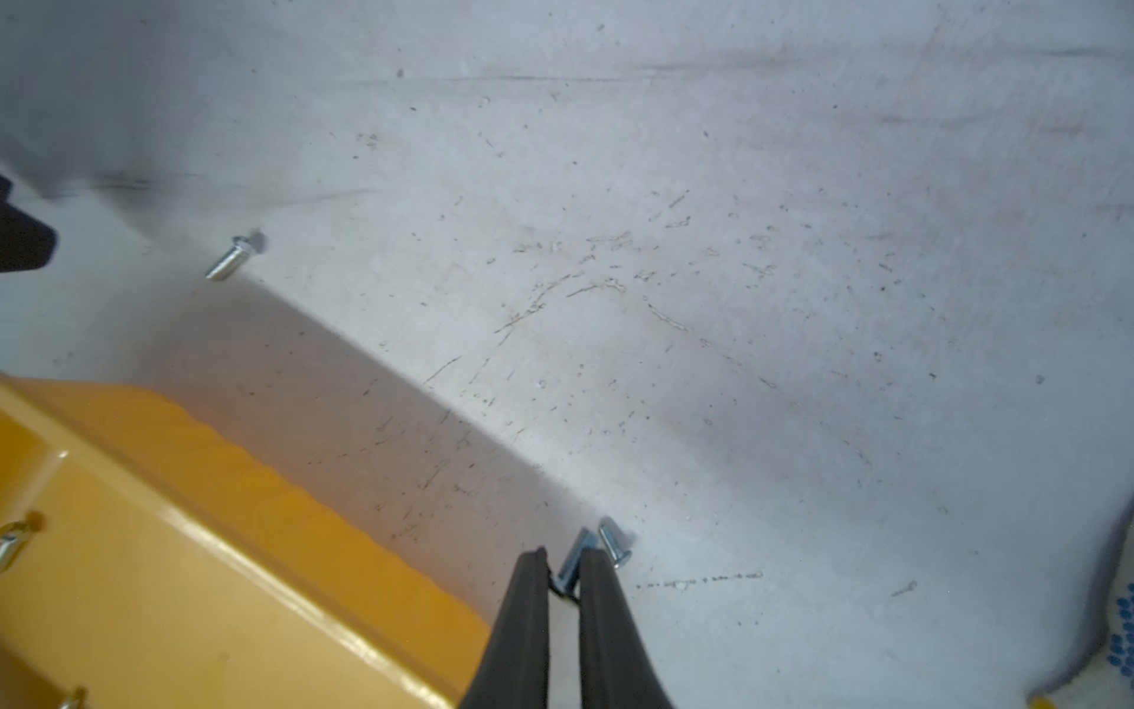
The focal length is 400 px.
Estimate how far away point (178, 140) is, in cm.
18.8
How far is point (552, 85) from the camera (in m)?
0.189
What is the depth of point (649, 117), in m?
0.187
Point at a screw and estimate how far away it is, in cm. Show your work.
Position in the image: (242, 249)
Edges: (206, 278), (249, 241)
Span in the image = √((249 − 206)² + (278 − 241)²) = 57 px
Actual span ≈ 2.6 cm
Depth = focal length × actual span / span in the image = 400 × 2.6 / 57 = 18.2 cm
